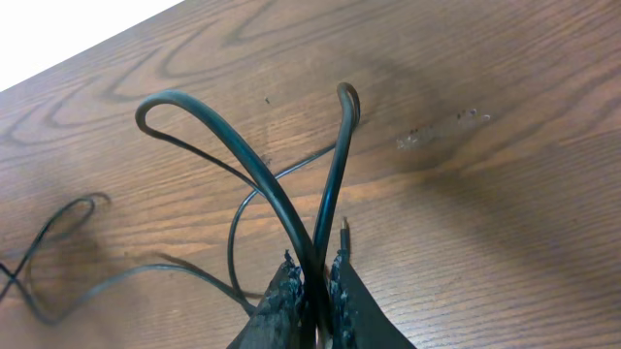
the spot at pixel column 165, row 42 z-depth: 427 mm.
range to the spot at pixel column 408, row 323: 249 mm.
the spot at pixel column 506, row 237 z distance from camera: 244 mm.
